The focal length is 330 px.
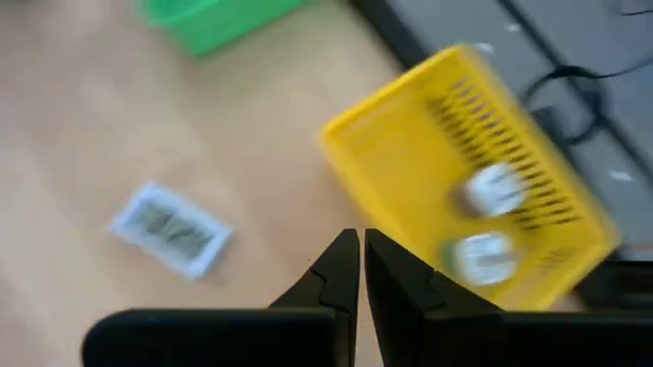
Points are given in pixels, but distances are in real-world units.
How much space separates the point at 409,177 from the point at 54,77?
9.93 inches

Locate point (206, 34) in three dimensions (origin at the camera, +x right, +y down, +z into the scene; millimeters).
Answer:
(-79, -99, 216)

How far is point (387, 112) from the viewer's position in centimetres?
24.5

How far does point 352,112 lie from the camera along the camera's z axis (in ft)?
0.629

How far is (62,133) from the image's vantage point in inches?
8.50

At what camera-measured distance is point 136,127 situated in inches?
8.77

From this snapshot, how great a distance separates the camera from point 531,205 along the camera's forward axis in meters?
0.225

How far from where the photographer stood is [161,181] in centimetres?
21.8

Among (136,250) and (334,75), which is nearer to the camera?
(136,250)

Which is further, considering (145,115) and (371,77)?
(371,77)

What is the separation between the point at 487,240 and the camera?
0.217 m

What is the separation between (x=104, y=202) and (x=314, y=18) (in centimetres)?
19.8

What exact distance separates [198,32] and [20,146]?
0.135 m

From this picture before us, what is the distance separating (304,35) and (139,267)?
0.652 feet

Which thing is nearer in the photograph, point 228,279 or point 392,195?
point 228,279

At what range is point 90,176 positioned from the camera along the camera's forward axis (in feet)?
0.698

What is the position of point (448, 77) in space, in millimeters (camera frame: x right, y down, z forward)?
(82, -74, 224)
